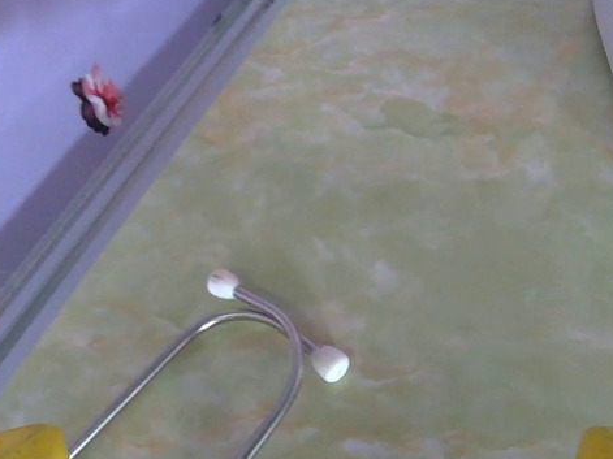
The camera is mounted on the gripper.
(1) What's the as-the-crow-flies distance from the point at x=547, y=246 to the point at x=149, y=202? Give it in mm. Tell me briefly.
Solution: Around 186mm.
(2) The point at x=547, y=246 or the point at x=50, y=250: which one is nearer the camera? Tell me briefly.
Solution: The point at x=547, y=246.
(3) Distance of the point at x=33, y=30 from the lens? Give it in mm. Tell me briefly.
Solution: The depth is 293mm.
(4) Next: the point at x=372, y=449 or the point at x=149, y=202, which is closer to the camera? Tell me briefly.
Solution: Should be the point at x=372, y=449.
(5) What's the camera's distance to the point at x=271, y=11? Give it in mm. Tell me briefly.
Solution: Roughly 379mm.
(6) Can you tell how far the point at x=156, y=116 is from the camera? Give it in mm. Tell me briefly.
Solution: Somewhere near 334mm.
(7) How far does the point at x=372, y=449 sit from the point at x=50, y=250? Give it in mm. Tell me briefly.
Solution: Roughly 206mm.
